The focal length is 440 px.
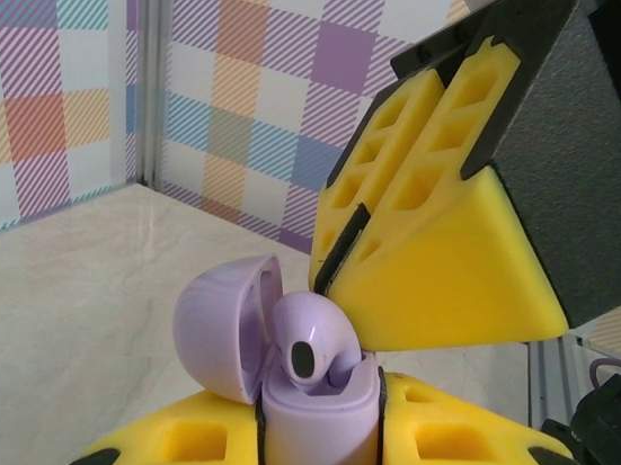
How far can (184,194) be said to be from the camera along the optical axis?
883mm

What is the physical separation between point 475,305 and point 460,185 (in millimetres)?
21

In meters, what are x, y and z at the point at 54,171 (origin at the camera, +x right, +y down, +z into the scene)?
(-0.400, -0.095, 0.695)

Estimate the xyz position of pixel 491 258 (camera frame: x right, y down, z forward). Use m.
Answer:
(0.028, 0.004, 0.069)

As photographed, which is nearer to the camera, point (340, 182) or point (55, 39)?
point (340, 182)

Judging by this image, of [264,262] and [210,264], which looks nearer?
[264,262]

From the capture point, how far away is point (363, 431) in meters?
0.067

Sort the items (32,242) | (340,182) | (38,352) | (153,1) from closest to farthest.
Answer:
1. (340,182)
2. (38,352)
3. (32,242)
4. (153,1)

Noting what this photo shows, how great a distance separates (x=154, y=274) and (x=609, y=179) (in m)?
0.585

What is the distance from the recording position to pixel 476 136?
7.4 centimetres

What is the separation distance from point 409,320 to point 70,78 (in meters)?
0.739

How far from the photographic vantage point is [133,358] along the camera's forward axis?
1.519 ft

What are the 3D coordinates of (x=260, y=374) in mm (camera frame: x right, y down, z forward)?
(-9, 25, 76)

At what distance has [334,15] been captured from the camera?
25.35 inches

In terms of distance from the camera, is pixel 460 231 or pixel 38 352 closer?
pixel 460 231

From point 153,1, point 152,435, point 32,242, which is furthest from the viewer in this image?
point 153,1

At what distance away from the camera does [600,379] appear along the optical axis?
1.851ft

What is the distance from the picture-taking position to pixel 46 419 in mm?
386

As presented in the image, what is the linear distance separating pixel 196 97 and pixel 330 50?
26.6cm

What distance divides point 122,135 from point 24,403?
1.736 feet

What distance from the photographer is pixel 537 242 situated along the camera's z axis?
0.221 feet

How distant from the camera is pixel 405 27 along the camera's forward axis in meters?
0.611
